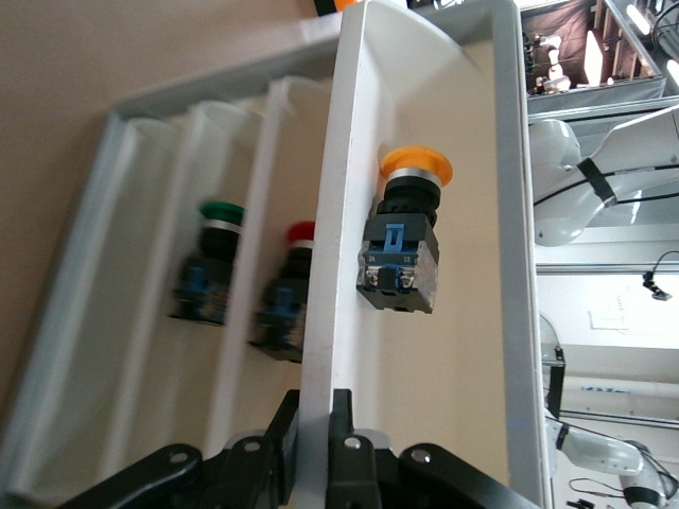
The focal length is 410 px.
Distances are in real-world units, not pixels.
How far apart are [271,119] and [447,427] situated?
0.654 ft

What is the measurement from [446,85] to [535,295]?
138 mm

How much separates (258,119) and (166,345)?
0.161 meters

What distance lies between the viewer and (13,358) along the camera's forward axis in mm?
247

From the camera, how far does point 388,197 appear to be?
20.4 centimetres

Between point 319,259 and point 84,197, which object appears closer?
point 319,259

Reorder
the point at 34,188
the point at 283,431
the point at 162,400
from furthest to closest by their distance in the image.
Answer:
the point at 34,188 → the point at 162,400 → the point at 283,431

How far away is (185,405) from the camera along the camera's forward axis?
0.247 metres

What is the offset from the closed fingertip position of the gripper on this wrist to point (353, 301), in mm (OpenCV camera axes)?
(15, -43, 27)

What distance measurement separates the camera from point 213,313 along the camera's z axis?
24.4 centimetres

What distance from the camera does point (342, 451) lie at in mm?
113

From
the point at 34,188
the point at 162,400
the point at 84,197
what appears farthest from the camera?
the point at 84,197

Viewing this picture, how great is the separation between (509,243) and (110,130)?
285mm

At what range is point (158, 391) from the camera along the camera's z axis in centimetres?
23.3

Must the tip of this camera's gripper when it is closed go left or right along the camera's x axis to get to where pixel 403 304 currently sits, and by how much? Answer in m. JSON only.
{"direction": "right", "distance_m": 0.040}

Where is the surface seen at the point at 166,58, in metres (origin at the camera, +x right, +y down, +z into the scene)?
(-0.156, -0.177, 0.360)

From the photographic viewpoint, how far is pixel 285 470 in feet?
0.407

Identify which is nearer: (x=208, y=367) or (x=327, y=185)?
(x=327, y=185)

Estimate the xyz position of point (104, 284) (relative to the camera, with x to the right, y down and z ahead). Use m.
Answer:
(-0.160, 0.017, 0.274)

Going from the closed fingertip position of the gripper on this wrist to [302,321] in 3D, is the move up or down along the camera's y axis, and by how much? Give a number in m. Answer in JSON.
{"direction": "up", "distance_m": 0.030}

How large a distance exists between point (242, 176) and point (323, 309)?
18.9 centimetres

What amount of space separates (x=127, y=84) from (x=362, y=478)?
346 millimetres

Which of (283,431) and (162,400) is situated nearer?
(283,431)

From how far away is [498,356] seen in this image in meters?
0.214

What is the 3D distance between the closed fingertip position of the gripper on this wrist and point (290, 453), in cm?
3.2

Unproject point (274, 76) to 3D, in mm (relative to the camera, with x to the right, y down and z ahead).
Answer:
(-43, -114, 256)

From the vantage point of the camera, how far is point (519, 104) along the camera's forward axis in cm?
18.1
